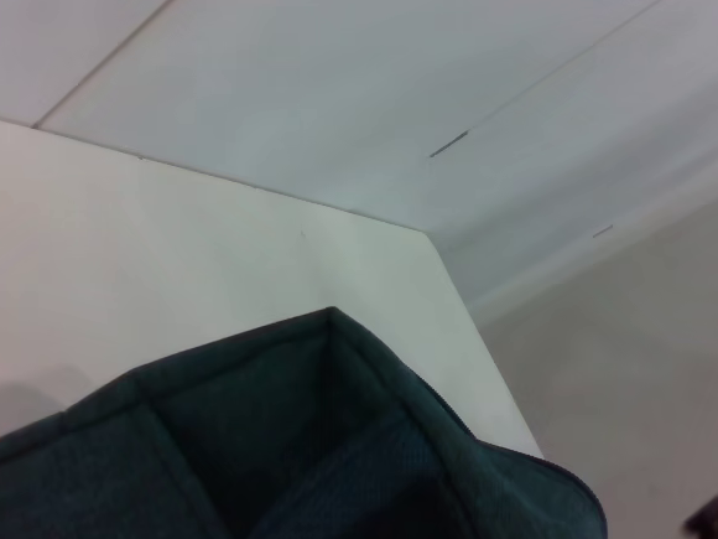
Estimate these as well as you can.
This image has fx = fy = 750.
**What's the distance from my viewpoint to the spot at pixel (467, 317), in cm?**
92.4 cm.

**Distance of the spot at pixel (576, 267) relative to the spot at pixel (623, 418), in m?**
0.311 m.

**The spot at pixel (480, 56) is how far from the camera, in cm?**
57.9 cm.

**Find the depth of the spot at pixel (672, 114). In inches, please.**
34.9 in.

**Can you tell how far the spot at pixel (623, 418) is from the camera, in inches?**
58.6 in.

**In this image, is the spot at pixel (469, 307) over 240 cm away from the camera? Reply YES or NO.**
NO.

